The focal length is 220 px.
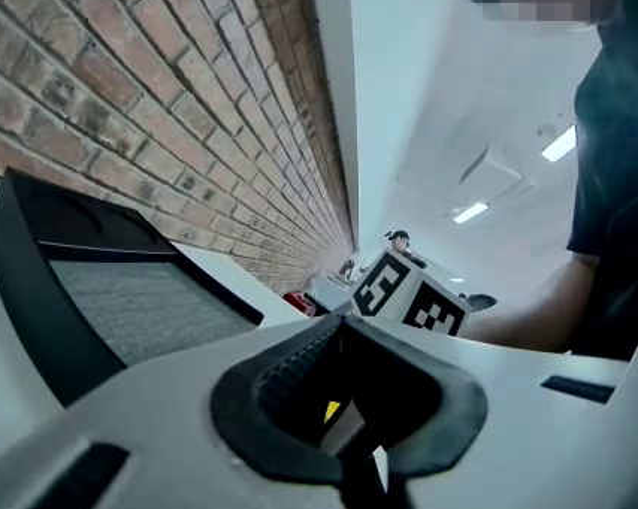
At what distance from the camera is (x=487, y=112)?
1766mm

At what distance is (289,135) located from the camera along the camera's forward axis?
0.70m

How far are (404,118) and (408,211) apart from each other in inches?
154.11

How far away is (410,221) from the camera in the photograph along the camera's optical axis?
5.46 m

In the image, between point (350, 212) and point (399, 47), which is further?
point (350, 212)

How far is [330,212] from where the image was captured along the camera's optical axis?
170.4 centimetres

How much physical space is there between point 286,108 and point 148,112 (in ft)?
1.36

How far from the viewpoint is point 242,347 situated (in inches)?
3.35

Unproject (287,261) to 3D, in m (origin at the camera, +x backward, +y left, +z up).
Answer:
(-1.442, 0.198, -0.049)

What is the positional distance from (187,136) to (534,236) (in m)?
5.07

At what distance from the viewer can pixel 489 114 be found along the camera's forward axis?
1.77 metres

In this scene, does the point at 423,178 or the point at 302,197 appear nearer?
the point at 302,197

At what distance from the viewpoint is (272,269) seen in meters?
1.28

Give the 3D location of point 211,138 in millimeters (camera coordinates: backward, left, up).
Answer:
(-450, 254, 256)

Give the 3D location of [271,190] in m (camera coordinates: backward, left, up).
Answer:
(-0.809, 0.181, 0.235)

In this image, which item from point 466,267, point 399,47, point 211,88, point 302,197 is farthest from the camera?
point 466,267

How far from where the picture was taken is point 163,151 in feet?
1.22

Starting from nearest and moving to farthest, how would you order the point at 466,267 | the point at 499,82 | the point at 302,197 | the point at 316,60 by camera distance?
the point at 316,60, the point at 302,197, the point at 499,82, the point at 466,267

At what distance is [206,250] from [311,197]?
67.3 centimetres

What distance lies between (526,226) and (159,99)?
4.78 m

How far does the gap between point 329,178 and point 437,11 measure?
1.26m

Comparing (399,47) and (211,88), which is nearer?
(211,88)

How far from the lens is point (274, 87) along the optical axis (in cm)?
49.8
